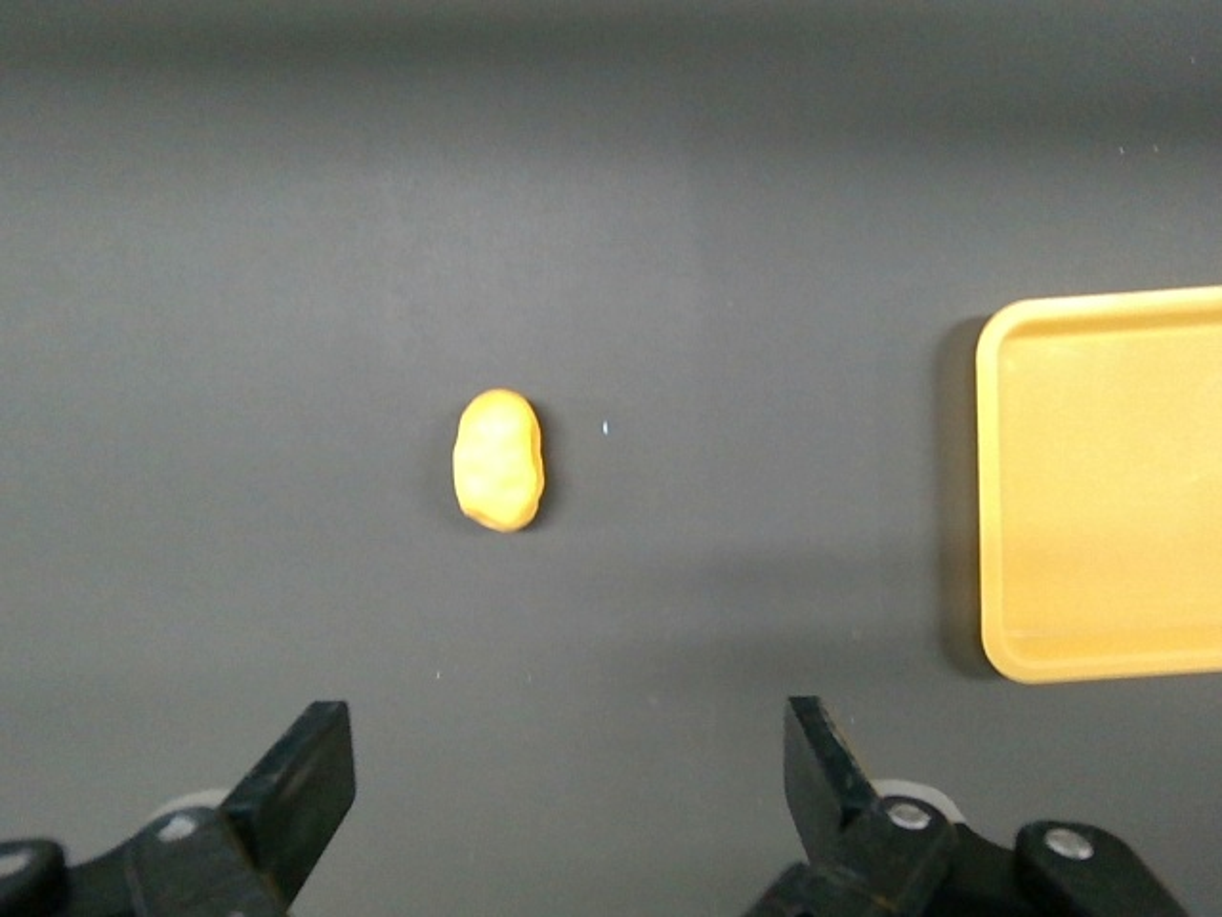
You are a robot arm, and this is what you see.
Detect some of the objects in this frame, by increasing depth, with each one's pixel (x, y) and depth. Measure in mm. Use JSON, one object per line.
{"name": "yellow clay lump", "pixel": [497, 453], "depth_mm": 482}
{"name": "yellow plastic tray", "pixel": [1100, 417], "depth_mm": 517}

